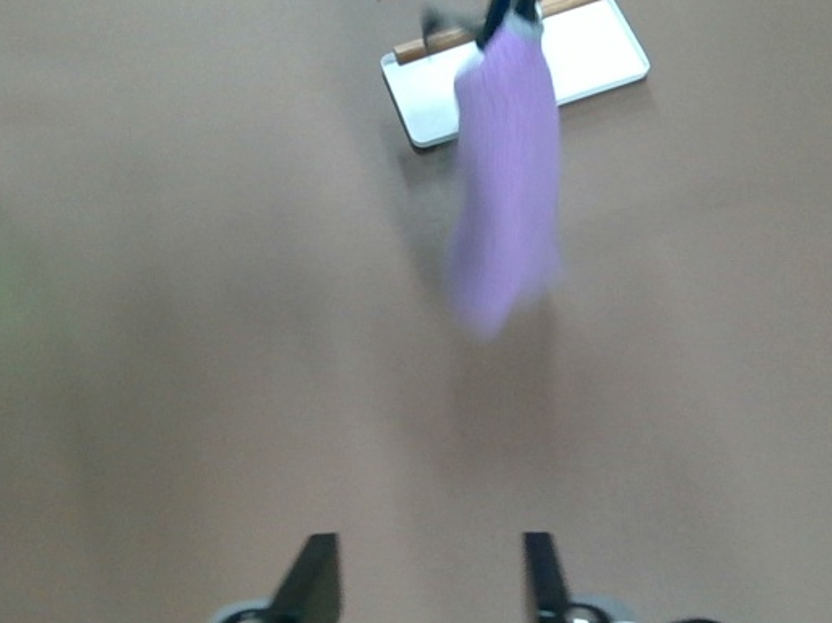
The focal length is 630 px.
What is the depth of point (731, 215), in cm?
56.5
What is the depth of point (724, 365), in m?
0.522
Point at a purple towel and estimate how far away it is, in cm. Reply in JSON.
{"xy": [506, 233], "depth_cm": 38.6}
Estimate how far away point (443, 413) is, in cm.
50.5
